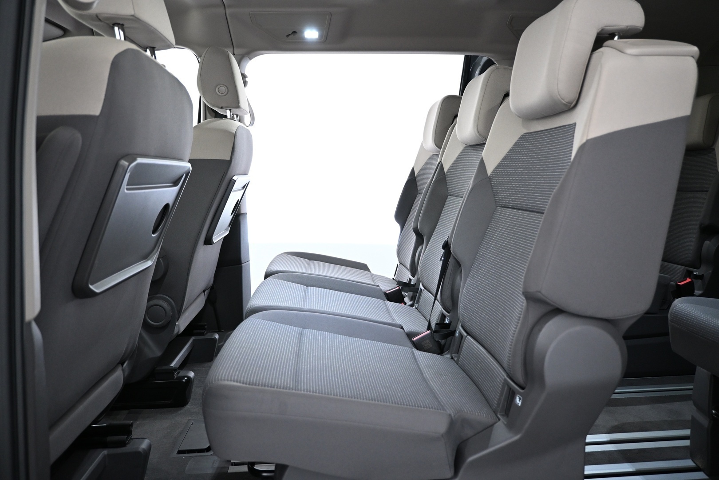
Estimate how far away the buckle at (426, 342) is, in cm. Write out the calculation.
Opposite edges: (426, 330), (439, 354)
Real span ~ 6.5 cm
Apparent span = sqrt((439 - 426)**2 + (354 - 330)**2) = 27 px
Focal length ~ 500 px
Distance = focal length * real span / apparent span = 500 * 6.5 / 27 = 120.4 cm
